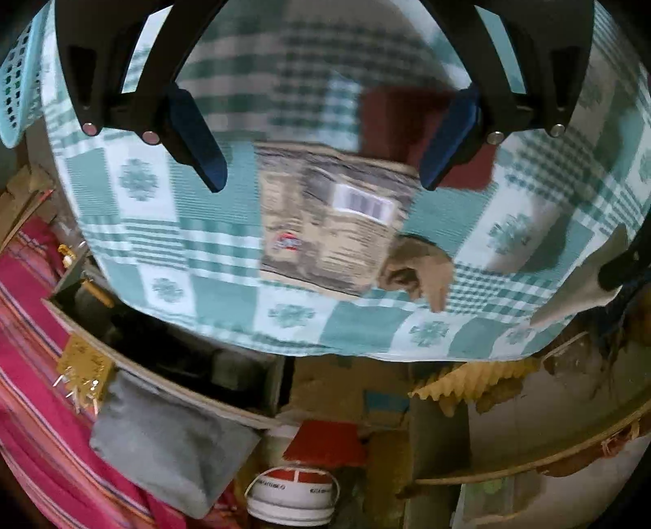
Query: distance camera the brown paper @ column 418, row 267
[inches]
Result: 6.1 inches
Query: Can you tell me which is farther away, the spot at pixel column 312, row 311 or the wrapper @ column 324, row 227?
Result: the spot at pixel column 312, row 311
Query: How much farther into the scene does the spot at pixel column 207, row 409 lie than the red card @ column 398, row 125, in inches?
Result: 17.4 inches
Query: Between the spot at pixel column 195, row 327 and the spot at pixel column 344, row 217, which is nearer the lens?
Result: the spot at pixel column 344, row 217
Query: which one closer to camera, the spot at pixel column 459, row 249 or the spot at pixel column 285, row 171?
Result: the spot at pixel column 285, row 171
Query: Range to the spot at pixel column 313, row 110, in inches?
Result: 4.9 inches
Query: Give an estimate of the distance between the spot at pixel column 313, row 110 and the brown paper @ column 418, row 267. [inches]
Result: 4.6 inches
